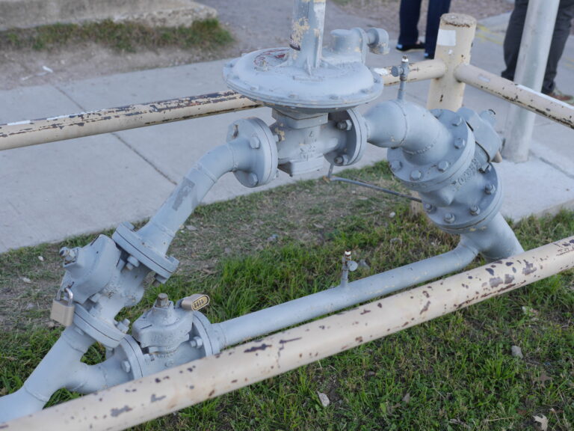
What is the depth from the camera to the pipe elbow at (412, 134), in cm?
209.0
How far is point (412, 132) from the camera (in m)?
2.031
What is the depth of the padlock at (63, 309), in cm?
173.5
